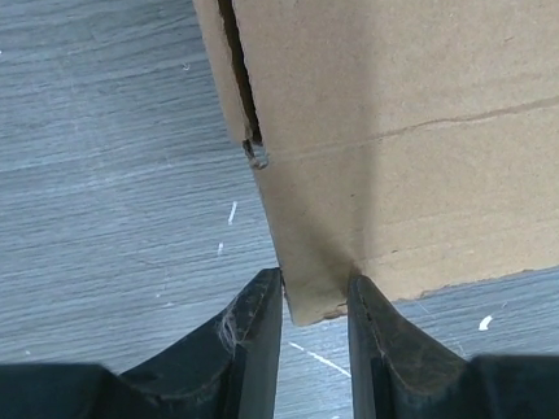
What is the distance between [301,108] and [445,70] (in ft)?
0.119

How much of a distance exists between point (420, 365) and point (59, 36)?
0.151 metres

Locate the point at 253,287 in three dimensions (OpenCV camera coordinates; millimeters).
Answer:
(-6, 20, 129)

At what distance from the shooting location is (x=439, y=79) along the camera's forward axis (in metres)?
0.122

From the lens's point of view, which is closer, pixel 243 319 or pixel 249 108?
pixel 243 319

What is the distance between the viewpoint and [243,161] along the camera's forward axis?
19.2 centimetres

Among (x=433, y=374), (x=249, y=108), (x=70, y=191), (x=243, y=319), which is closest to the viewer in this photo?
(x=433, y=374)

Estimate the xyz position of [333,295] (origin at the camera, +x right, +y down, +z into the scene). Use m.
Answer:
(0.016, 0.025, 0.147)

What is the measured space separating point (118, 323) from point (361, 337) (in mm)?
152

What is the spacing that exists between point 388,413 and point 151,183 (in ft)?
0.481

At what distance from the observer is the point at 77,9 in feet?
0.539

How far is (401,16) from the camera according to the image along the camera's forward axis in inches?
4.53

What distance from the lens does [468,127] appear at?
129 mm

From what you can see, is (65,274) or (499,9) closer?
(499,9)

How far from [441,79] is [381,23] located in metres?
0.021

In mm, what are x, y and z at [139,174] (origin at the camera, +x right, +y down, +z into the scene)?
(-51, -13, 192)

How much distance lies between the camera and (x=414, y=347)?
0.087m

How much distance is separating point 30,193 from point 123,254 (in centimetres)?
4.1

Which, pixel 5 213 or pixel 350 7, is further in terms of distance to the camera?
pixel 5 213

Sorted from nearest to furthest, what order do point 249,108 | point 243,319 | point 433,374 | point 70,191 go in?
1. point 433,374
2. point 243,319
3. point 249,108
4. point 70,191

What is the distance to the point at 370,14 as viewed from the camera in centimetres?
11.4

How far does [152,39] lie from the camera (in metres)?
0.170

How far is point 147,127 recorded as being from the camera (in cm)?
18.4
